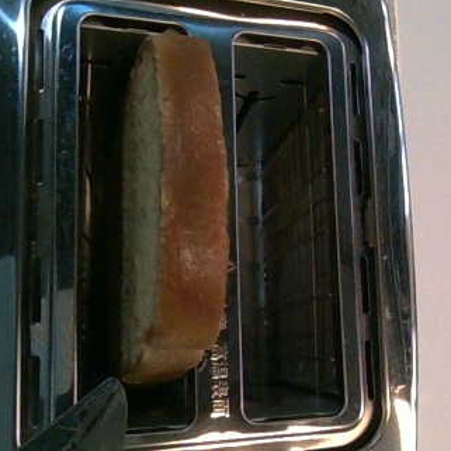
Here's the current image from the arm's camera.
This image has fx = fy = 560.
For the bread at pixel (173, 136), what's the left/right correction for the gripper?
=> For the bread at pixel (173, 136): 4.4 cm to the left.
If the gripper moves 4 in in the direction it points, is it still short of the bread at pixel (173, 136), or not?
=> no
